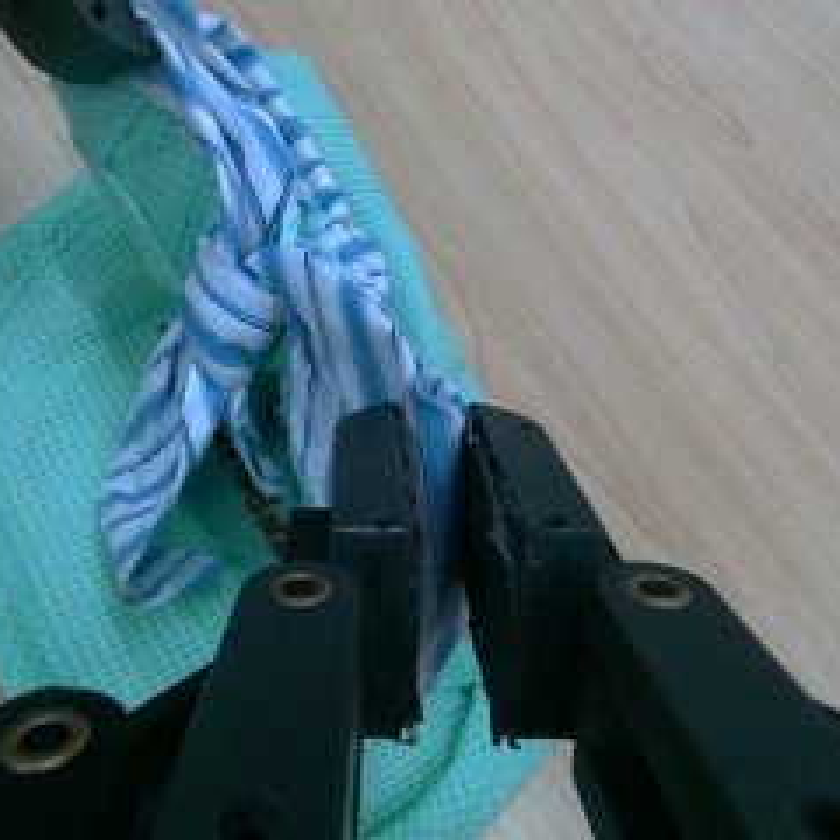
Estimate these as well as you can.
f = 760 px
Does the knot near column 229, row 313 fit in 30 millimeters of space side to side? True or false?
True.

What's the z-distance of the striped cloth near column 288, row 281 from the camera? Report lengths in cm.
Around 10 centimeters.

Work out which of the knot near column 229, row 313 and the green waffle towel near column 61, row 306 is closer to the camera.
The knot.

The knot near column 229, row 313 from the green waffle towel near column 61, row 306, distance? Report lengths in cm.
Around 10 centimeters.

